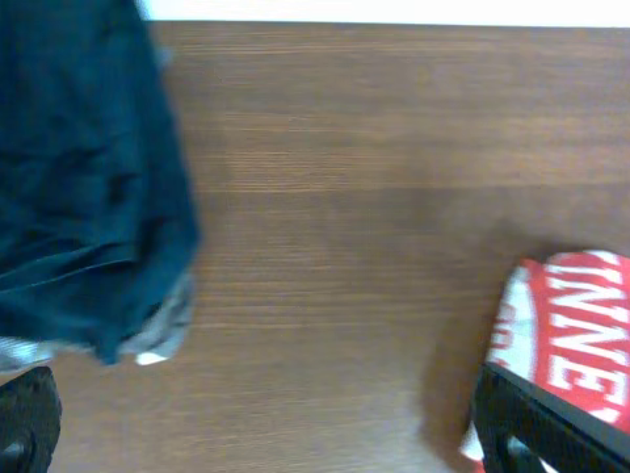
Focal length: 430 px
Looking at the image, is the black garment at column 24, row 229 situated on the gripper's left or right?

Left.

Under 100mm from my fingertips to the red cloth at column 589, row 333? (yes/no)

No.

